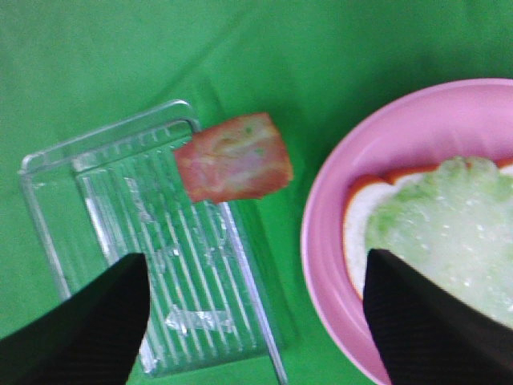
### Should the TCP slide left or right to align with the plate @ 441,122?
right

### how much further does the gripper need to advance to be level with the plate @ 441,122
roughly 5.7 in

